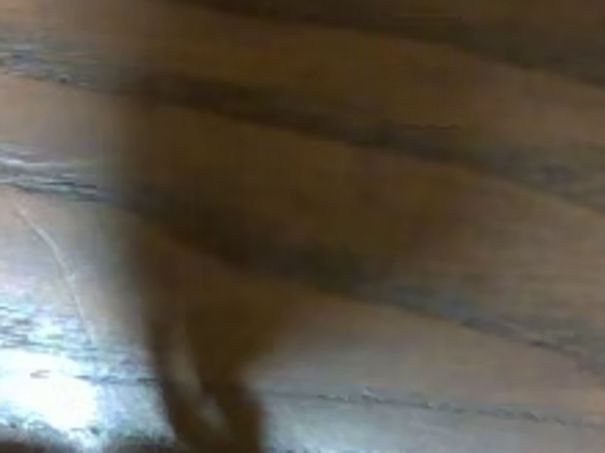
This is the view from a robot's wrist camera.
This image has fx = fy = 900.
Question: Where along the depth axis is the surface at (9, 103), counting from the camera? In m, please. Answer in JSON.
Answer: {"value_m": 0.101}

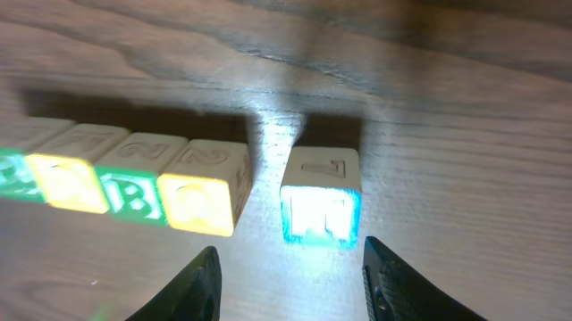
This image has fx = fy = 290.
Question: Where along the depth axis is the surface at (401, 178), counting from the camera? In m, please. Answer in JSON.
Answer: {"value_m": 0.133}

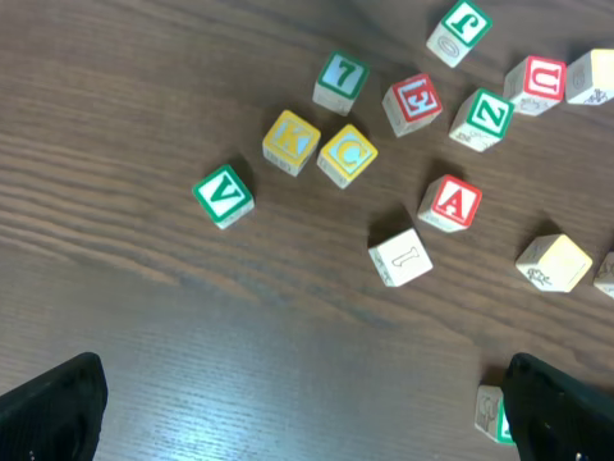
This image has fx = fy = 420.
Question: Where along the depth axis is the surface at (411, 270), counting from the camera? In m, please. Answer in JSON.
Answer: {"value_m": 0.279}

